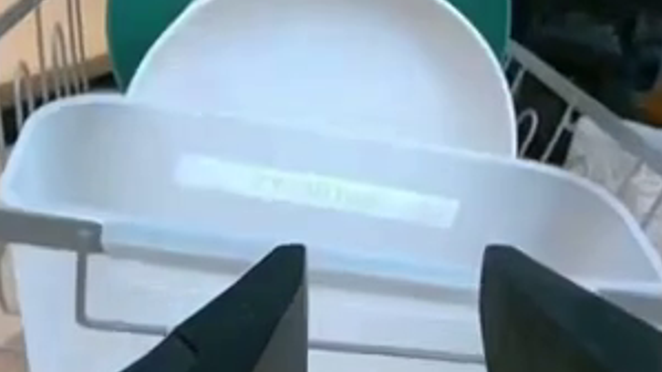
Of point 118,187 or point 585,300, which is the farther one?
point 118,187

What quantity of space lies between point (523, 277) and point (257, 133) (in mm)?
199

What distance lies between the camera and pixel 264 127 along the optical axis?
0.28 meters

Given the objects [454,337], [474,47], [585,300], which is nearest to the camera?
[585,300]

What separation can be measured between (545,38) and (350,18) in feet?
1.34

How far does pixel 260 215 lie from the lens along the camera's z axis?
0.950 feet

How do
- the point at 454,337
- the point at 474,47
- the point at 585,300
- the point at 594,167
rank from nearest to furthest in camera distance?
the point at 585,300 → the point at 454,337 → the point at 474,47 → the point at 594,167

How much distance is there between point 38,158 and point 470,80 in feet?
0.65

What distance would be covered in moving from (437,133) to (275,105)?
79 millimetres

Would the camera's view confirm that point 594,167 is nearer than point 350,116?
No

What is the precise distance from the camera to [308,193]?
0.948 ft

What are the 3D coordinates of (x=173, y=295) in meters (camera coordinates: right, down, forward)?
(-0.051, 0.035, 0.231)

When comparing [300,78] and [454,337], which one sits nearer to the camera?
[454,337]

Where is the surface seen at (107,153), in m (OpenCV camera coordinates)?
(-0.087, -0.013, 0.275)

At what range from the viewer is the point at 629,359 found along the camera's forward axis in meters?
0.07

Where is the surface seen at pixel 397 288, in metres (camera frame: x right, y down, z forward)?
(0.019, 0.030, 0.210)

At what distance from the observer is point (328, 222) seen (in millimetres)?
292

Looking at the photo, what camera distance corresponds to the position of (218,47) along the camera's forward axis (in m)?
0.33

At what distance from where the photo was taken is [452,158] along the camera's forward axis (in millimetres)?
293

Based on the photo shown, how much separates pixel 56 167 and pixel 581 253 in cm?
20.7

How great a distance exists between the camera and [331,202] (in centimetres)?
29.0

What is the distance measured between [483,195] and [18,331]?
0.766 ft

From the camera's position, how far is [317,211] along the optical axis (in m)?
0.29
